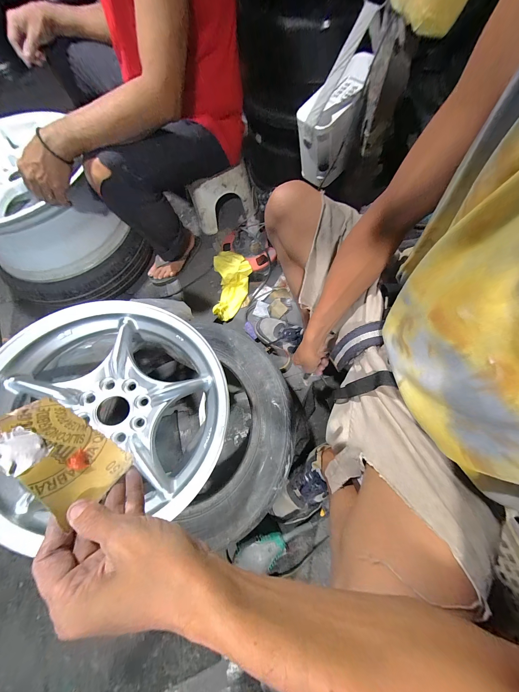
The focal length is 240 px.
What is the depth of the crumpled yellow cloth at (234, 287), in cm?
82.1
